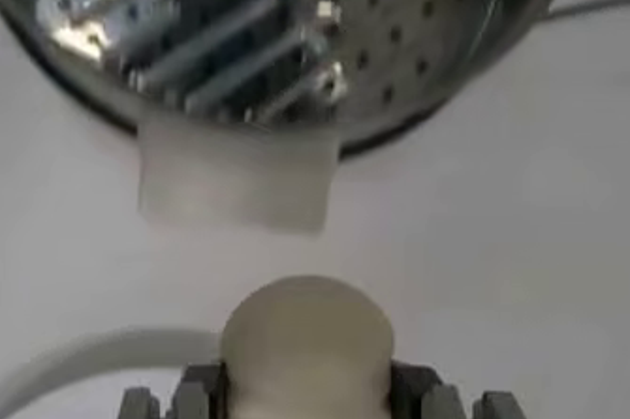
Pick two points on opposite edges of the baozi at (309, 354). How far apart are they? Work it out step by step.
Actual span ≈ 6.3 cm
Opposite edges: (220, 354), (392, 354)
Apparent span = 392 - 220 = 172 px
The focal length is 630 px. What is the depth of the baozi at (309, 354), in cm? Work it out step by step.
Distance from the camera = focal length * actual span / apparent span = 630 * 6.3 / 172 = 23.1 cm
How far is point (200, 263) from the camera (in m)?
0.448
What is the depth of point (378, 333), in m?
0.228
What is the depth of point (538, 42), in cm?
49.3
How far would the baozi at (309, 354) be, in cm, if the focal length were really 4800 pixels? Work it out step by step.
Distance from the camera = focal length * actual span / apparent span = 4800 * 6.3 / 172 = 175.8 cm
